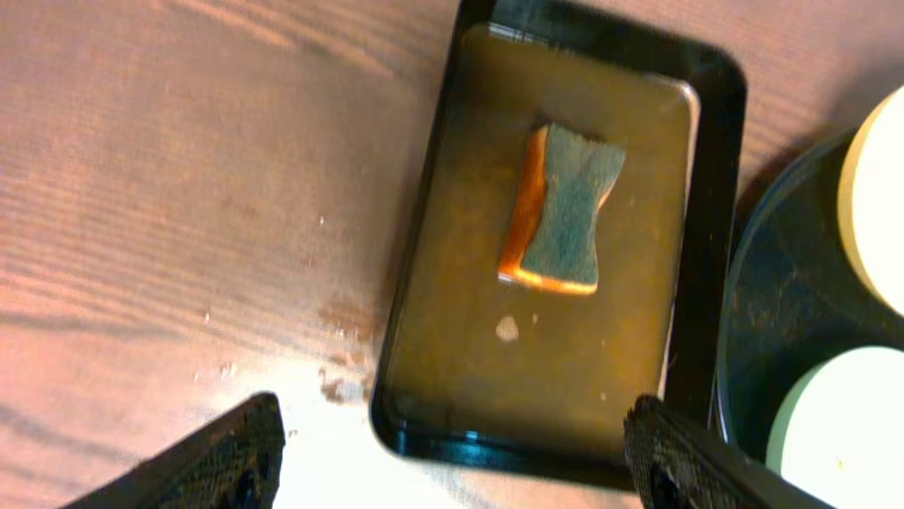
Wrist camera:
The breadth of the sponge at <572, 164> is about 0.048 meters.
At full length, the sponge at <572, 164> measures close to 0.093 meters.
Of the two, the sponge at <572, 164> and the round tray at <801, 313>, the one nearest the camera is the sponge.
